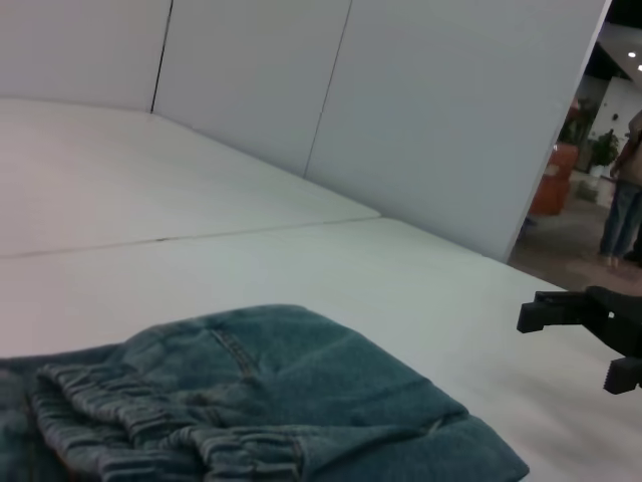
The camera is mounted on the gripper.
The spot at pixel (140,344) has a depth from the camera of 396 mm.
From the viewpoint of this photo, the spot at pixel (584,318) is 502 mm away.
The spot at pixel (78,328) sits 407 mm from the camera.
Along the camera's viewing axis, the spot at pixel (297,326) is 484 mm out.
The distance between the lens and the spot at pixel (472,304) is 677 mm.
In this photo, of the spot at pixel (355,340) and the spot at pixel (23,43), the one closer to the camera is the spot at pixel (355,340).
